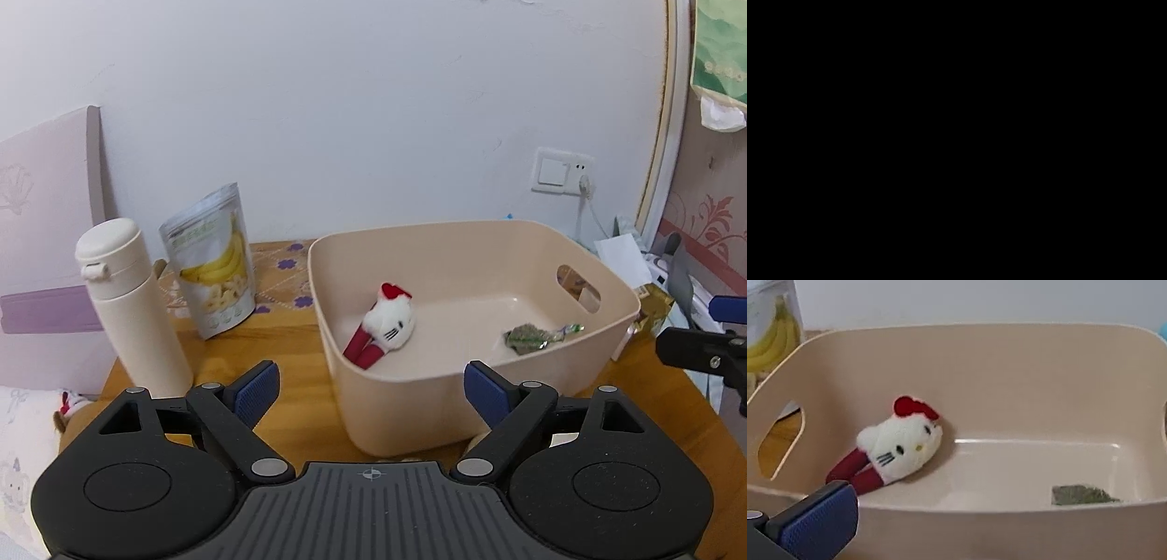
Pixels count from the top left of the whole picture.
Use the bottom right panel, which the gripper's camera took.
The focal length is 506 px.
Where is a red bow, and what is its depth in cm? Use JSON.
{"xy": [908, 407], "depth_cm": 40.7}
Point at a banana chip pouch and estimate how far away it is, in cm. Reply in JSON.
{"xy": [749, 334], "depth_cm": 45.4}
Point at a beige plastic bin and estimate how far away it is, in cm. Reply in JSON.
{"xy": [962, 535], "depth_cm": 23.5}
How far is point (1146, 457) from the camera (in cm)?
39.5
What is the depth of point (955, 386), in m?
0.42
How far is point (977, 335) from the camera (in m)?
0.40
